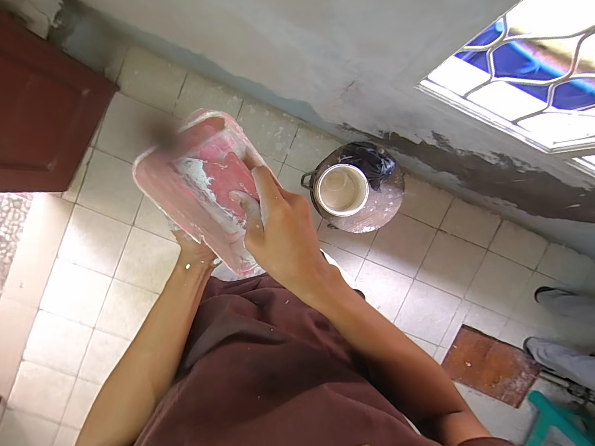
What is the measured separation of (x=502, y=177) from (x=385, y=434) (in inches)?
41.67

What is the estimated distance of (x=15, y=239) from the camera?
1485mm

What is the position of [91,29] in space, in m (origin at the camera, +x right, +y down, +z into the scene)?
(-0.912, -0.856, 1.234)

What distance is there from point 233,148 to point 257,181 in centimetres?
9.2

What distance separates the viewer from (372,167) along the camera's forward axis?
882 mm

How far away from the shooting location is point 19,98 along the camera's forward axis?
40.88 inches

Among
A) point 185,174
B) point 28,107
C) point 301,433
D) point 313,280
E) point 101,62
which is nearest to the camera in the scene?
point 301,433

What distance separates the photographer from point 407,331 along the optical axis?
1.562 m

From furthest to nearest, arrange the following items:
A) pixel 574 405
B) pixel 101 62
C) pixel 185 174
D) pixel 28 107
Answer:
pixel 574 405 → pixel 101 62 → pixel 28 107 → pixel 185 174

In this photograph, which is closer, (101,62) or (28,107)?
(28,107)

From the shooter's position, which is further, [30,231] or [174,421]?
[30,231]

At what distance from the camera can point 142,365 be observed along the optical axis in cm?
33.2

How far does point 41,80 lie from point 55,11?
0.266 m

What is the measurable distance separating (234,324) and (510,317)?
180.8 centimetres

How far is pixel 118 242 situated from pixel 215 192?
1413 millimetres

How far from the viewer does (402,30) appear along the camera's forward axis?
52.6 cm

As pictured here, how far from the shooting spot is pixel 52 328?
1.497 m

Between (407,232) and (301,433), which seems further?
(407,232)

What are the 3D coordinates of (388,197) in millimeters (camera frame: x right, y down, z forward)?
(334, -93, 1025)

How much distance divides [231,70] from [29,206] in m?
1.313

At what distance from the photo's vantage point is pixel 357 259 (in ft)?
4.985

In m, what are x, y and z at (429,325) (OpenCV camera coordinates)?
(0.743, 0.577, 1.571)

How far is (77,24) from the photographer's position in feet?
3.940
